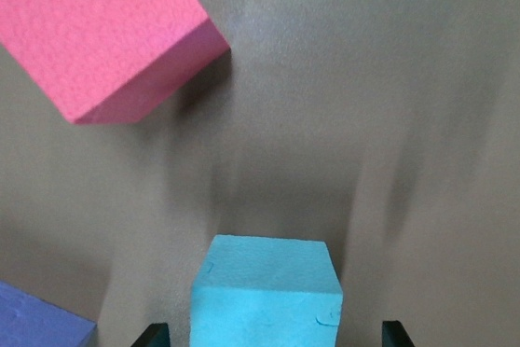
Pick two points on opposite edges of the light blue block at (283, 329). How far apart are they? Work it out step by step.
Actual size ≈ 5.7 cm
Edge pixels: (191, 325), (336, 332)
Apparent size = √((336 − 191)² + (332 − 325)²) = 145 px
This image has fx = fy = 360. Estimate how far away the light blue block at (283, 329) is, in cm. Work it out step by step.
Distance = focal length × actual size / apparent size = 360 × 5.7 / 145 = 14.2 cm
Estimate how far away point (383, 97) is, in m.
0.180
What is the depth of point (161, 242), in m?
0.192
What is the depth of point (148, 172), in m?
0.183
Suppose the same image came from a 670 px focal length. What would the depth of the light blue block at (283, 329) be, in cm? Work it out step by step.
Distance = focal length × actual size / apparent size = 670 × 5.7 / 145 = 26.3 cm
